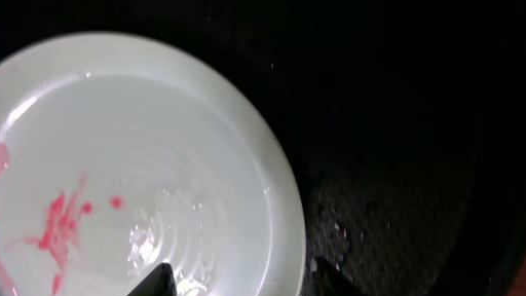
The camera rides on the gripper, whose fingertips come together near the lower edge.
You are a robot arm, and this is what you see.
From the camera, how far is the plate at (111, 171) in millimetres? Reply in plain English.

Seen from the camera, the plate lies at a depth of 163mm.

With depth held fixed, what translation aligns the gripper with the plate in millimetres? Reply in plain English.

The horizontal and vertical correction to target the plate is 60mm to the left and 1mm up.

